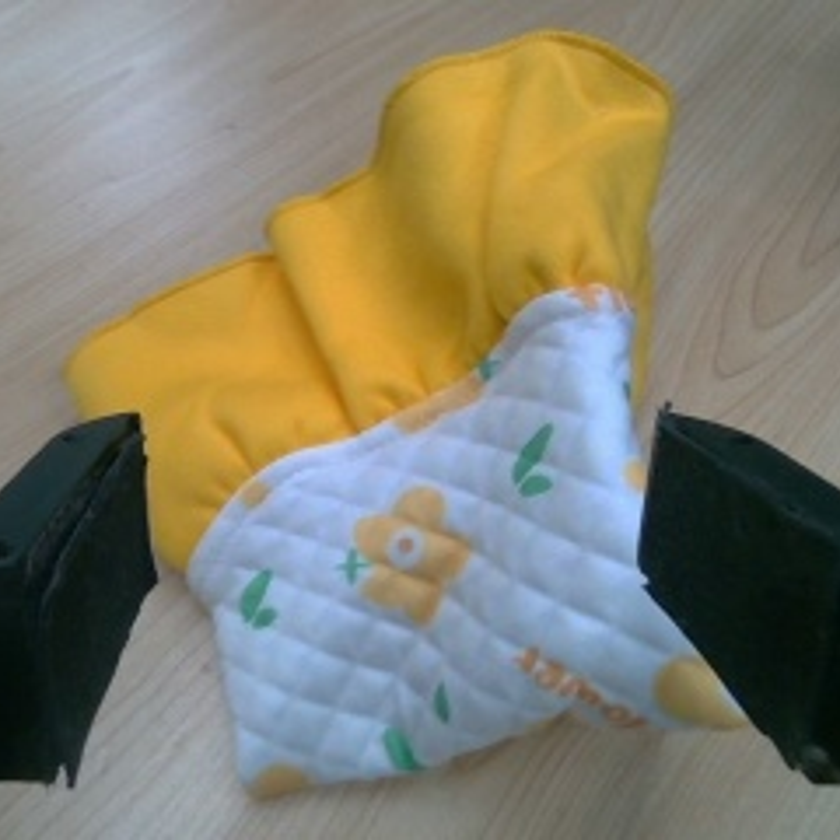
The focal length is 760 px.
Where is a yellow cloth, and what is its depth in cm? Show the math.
Pixel: (316, 334)
Opposite edges: (82, 408), (655, 172)
Size in pixels = √((655 - 82)² + (408 - 172)²) = 620 px
Real size ≈ 16.7 cm
Depth = focal length · real size / size in pixels = 760 · 16.7 / 620 = 20.5 cm
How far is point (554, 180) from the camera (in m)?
0.185
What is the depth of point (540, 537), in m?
0.157
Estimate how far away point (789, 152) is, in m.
0.307
